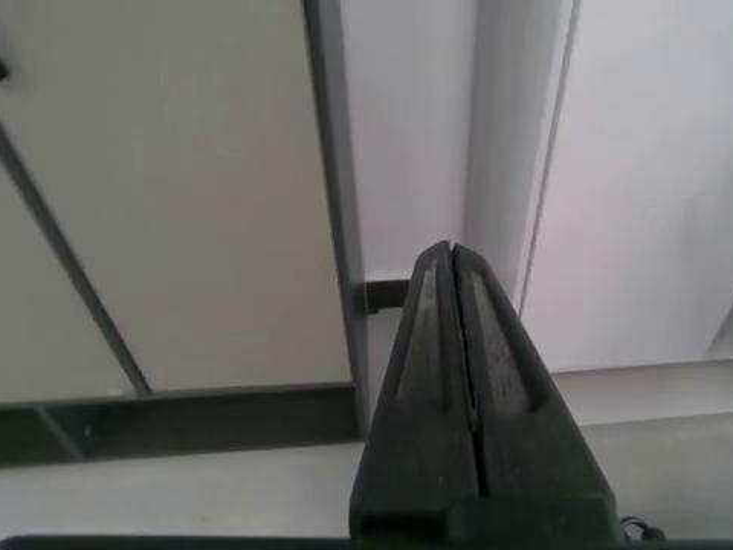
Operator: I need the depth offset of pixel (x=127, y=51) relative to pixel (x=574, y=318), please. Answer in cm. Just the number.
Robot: -17.2
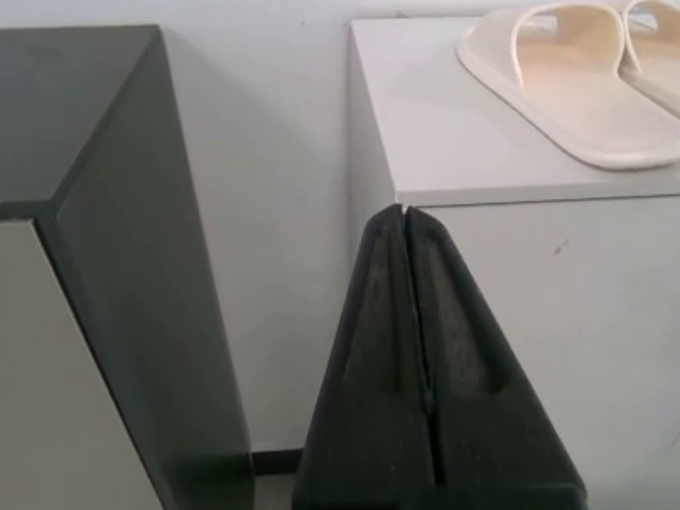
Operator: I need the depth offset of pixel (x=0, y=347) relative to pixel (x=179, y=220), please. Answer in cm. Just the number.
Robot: -16.9
